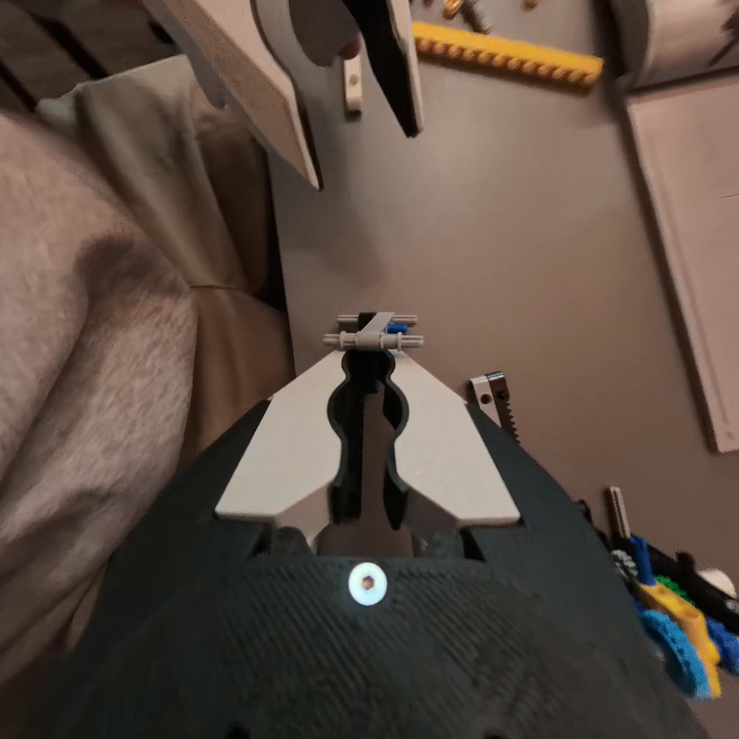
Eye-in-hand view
Prompt: If I'm looking through this camera, how far away is the surface at (719, 284), in inches?
Response: 6.2 inches

Prompt: Distance of the surface at (44, 298) from camera < 10 inches? Answer yes or no.
Response: Yes

Prompt: Please report the distance between the lens and the surface at (623, 106). [inches]
Response: 6.4 inches

Prompt: Which has the larger depth value, the surface at (700, 17) or the surface at (381, 677)?
Response: The surface at (700, 17)

